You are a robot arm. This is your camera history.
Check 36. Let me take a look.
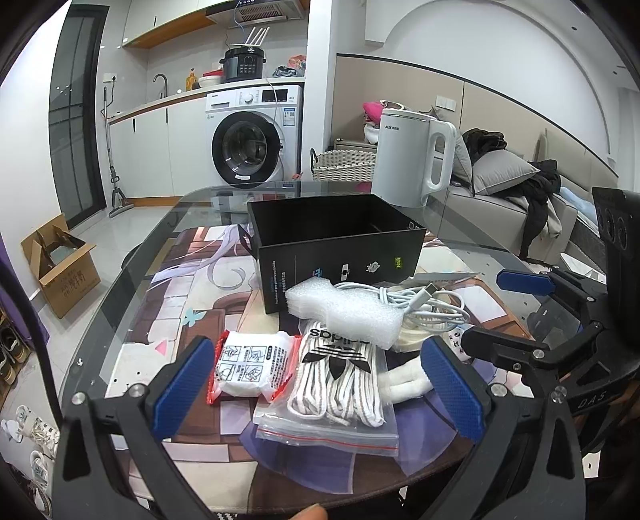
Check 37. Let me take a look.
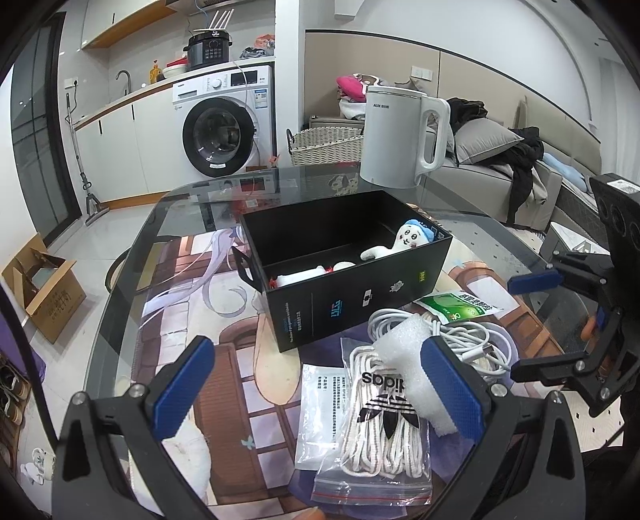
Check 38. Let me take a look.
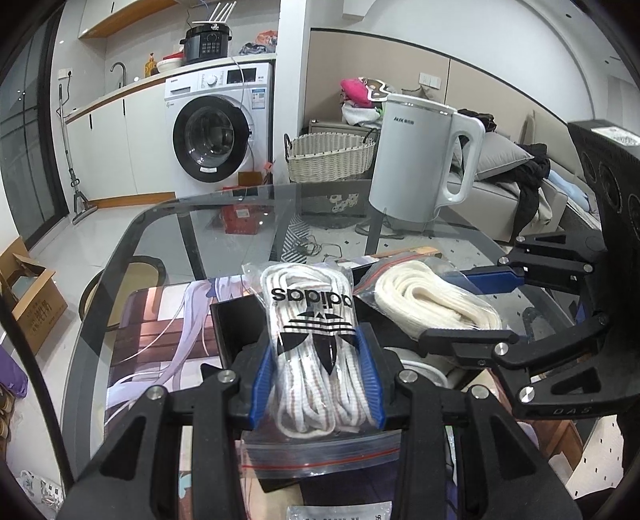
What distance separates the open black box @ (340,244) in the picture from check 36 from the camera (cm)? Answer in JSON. {"value_cm": 21.7}
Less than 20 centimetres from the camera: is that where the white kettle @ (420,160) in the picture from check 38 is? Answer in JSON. {"value": false}
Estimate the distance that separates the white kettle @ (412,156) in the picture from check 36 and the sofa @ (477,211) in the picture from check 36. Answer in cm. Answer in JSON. {"value_cm": 96.7}
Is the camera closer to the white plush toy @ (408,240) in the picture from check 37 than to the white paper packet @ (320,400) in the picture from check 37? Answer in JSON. {"value": false}
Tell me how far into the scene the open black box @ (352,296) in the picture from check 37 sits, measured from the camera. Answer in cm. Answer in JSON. {"value_cm": 19.2}
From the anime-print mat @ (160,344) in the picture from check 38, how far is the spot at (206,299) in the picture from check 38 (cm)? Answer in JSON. {"value_cm": 7.3}
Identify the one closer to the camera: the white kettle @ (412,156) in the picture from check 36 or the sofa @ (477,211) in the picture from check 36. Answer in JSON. {"value": "white kettle"}
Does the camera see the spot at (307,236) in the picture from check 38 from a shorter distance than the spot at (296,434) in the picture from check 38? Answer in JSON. {"value": false}
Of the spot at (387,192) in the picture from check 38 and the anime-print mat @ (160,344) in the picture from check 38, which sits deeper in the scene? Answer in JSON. {"value": "spot at (387,192) in the picture from check 38"}
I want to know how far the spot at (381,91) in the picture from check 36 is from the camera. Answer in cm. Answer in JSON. {"value_cm": 148.4}
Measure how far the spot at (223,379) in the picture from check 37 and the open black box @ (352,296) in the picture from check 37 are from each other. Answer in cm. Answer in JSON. {"value_cm": 12.6}
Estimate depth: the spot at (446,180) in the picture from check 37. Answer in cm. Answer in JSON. {"value_cm": 115.1}
